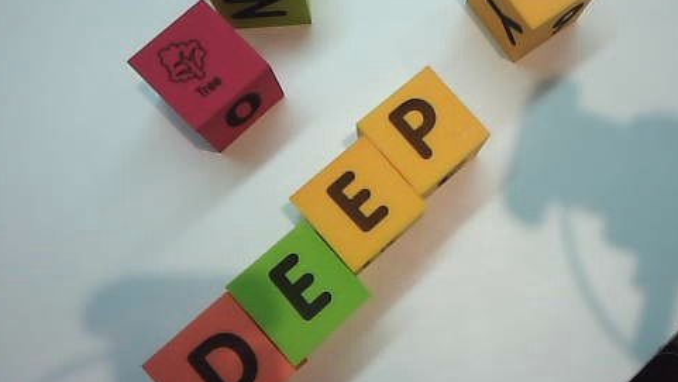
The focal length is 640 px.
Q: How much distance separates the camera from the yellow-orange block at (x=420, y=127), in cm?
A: about 33.0 cm
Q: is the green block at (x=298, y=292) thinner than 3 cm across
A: nope
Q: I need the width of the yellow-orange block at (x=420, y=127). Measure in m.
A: about 0.049 m
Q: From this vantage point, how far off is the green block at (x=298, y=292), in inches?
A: about 12.2 in
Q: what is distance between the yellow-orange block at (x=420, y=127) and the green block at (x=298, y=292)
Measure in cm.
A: about 10.3 cm
